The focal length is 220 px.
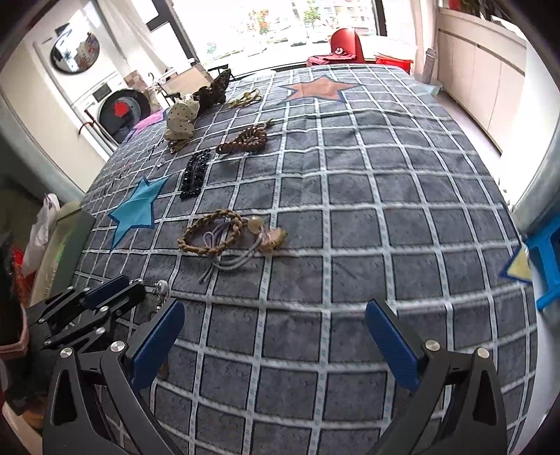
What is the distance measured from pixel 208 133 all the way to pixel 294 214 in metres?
0.218

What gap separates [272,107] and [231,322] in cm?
29.6

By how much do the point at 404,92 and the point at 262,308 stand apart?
0.375m

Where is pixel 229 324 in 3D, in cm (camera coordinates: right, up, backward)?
(-3.1, -6.0, -14.1)

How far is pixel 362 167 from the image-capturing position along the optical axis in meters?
0.179

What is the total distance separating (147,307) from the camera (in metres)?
0.165

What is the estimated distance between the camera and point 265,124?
24.9 centimetres

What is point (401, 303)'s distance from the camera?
116mm

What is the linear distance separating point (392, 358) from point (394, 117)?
26.6 centimetres

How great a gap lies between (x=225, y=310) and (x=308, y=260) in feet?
0.226

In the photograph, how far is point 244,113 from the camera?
29.7 centimetres

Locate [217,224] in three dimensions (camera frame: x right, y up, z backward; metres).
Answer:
(-0.051, 0.013, -0.189)

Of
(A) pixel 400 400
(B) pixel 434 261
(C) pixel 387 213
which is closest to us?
(A) pixel 400 400

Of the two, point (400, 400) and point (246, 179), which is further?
point (246, 179)

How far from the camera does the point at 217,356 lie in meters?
0.130

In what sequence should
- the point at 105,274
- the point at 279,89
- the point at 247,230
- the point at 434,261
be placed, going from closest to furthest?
the point at 434,261, the point at 247,230, the point at 105,274, the point at 279,89

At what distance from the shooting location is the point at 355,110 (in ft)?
0.755

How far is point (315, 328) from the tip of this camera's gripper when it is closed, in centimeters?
3.2

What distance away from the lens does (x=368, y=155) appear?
18.5 centimetres

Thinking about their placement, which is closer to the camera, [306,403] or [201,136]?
[306,403]

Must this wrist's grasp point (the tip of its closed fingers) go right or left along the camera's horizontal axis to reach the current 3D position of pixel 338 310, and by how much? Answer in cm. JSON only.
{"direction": "right", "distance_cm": 4.0}

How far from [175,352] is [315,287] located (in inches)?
4.64

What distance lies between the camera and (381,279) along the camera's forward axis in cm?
12.8

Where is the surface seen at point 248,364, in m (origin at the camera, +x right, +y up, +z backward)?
(-0.017, -0.082, -0.123)

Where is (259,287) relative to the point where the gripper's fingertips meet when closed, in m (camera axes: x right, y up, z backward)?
(-0.011, 0.003, -0.019)

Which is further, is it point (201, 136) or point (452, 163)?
point (201, 136)

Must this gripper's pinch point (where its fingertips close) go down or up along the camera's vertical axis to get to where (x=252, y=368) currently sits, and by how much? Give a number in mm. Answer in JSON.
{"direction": "down", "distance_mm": 47}
